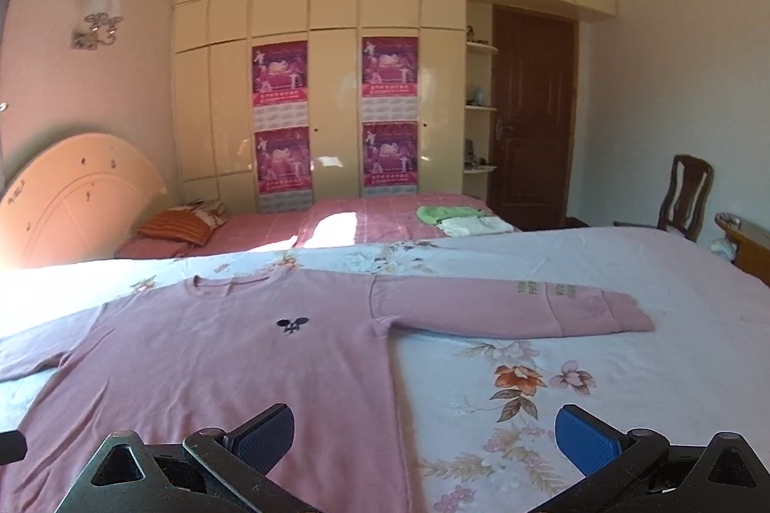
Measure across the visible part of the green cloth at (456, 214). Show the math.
Real span ≈ 30.4 cm
Endpoints: (417, 216), (485, 214)
Span in the image = √((485 - 417)² + (216 - 214)²) = 68 px
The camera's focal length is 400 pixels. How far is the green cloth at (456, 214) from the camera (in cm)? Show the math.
Distance = focal length · real span / span in the image = 400 · 30.4 / 68 = 178.8 cm
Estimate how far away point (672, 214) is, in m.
2.288
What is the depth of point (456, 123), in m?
2.495
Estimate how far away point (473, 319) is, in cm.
45.7
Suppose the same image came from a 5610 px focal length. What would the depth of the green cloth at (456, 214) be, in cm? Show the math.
Distance = focal length · real span / span in the image = 5610 · 30.4 / 68 = 2508.0 cm
